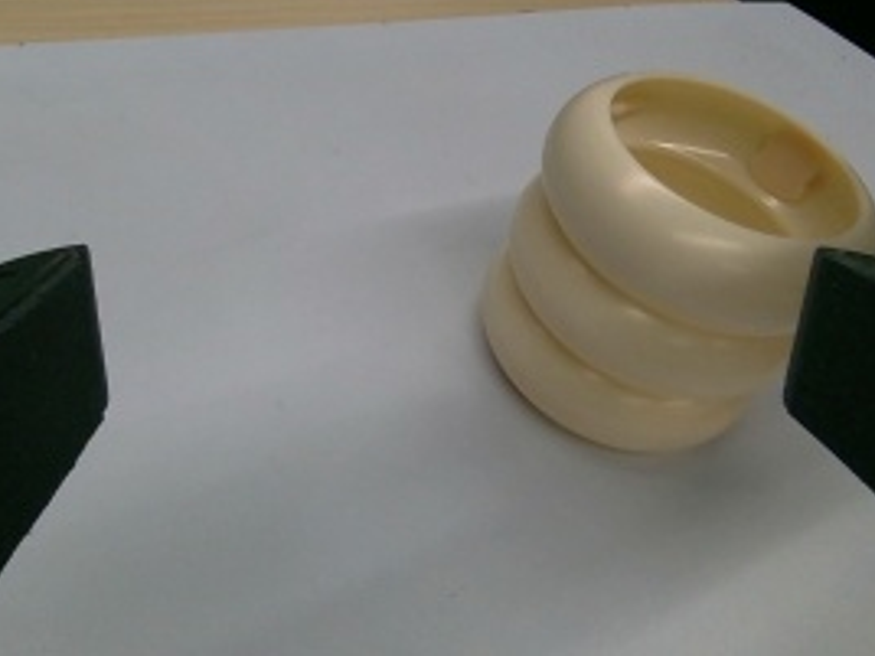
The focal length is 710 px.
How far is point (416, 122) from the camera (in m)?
0.36
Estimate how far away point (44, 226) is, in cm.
26.5
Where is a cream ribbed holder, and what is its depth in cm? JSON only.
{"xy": [615, 350], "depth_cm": 21.0}
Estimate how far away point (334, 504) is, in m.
0.21
